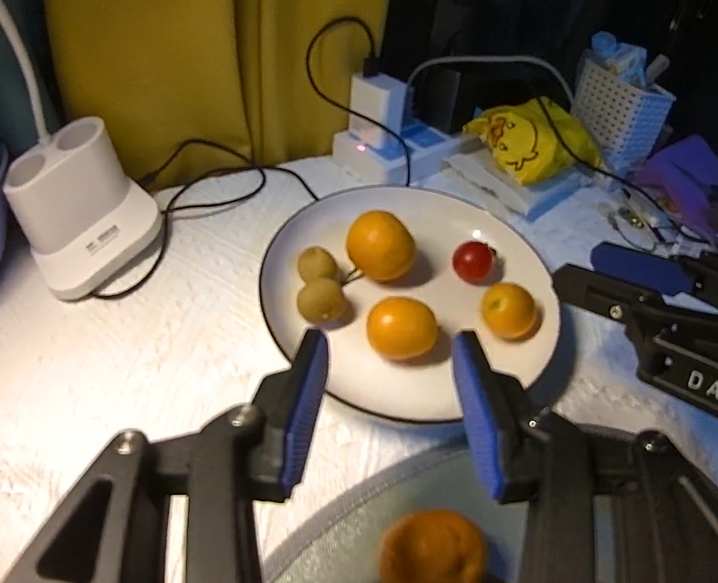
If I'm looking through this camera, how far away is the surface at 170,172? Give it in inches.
11.9 inches
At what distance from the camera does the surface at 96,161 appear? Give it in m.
0.219 meters
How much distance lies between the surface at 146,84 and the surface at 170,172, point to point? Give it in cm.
8.7 centimeters
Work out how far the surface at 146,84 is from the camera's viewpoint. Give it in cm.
22.9 centimeters
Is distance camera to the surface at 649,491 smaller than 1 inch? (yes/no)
no
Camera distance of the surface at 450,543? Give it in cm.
12.0 centimeters
